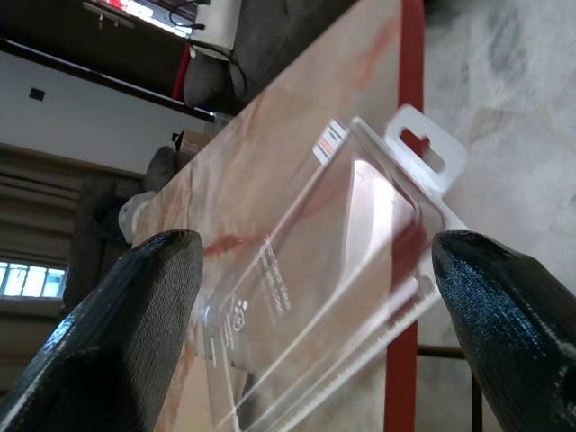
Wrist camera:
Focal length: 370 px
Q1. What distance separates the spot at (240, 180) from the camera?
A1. Around 33.3 centimetres.

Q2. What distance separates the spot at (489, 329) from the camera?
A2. Around 7.2 centimetres.

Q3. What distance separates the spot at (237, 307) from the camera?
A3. Around 27.3 centimetres.

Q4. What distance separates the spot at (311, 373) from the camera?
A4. Around 17.9 centimetres.

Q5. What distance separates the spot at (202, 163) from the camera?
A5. Around 47.5 centimetres.

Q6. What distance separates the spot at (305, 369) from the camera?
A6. Around 18.4 centimetres.

